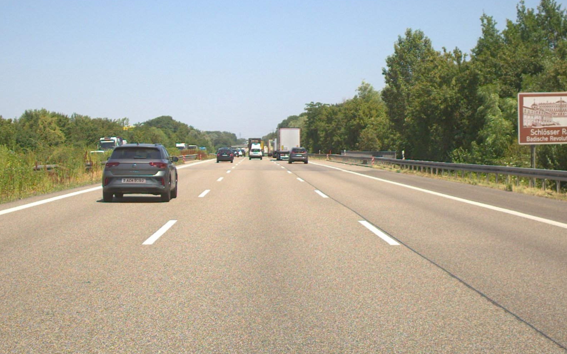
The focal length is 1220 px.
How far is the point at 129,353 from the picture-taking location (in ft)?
29.3

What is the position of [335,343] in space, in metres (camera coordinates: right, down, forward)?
(0.40, 1.26, 9.32)

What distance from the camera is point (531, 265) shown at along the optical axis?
15607 millimetres

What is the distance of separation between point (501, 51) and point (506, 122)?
1036cm

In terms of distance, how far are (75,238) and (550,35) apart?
5936cm

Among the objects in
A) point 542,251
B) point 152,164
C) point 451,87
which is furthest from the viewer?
point 451,87

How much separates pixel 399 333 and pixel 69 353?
106 inches

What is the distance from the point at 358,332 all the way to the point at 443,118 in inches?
2646

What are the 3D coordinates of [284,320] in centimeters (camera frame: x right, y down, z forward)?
(1, 124, 1067)

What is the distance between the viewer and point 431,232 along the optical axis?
21160 millimetres

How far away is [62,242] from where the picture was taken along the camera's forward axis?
60.6 feet

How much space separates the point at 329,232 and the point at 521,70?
4908 cm

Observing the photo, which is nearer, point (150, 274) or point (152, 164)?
point (150, 274)

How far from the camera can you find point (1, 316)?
10666 millimetres

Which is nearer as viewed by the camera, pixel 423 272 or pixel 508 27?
pixel 423 272

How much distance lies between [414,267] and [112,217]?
11211mm

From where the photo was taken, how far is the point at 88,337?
966 centimetres

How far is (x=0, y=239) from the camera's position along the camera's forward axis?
19.0 metres

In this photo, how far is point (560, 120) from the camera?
157ft

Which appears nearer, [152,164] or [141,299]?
[141,299]

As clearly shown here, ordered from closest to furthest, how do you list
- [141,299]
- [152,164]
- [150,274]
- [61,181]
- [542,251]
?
[141,299], [150,274], [542,251], [152,164], [61,181]

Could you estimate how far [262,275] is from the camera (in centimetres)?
1411

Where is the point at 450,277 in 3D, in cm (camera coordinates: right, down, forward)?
(191, 114, 1397)
